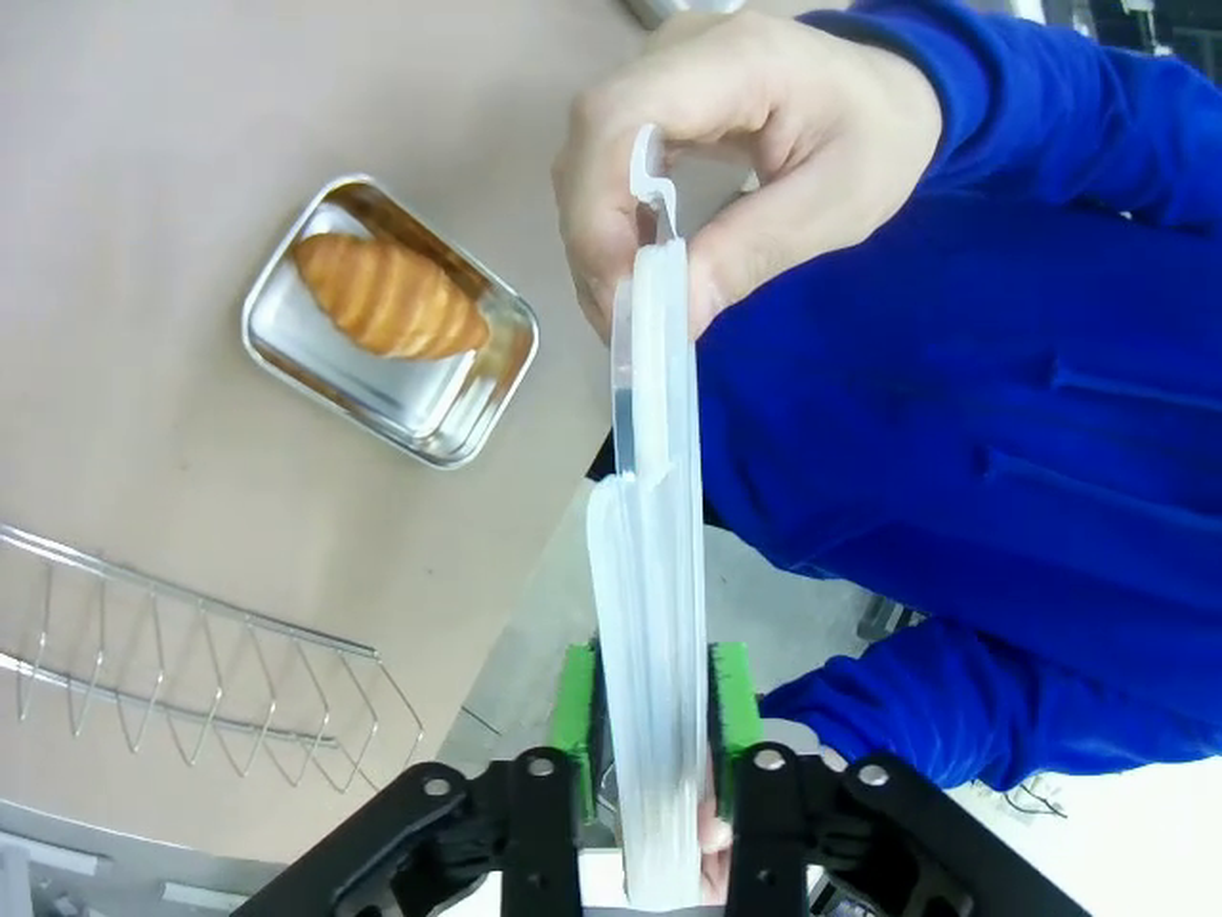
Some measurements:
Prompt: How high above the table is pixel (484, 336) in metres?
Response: roughly 0.026 meters

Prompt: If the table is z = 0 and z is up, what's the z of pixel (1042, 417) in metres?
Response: roughly 0.346 meters

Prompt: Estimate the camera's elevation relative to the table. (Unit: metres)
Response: roughly 0.450 meters

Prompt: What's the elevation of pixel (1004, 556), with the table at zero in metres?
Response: roughly 0.340 meters

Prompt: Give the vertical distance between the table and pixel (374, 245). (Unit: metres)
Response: roughly 0.032 meters

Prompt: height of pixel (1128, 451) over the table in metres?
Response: roughly 0.404 meters

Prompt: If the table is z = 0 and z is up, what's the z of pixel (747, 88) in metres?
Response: roughly 0.333 meters

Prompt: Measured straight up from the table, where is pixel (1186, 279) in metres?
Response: roughly 0.425 meters

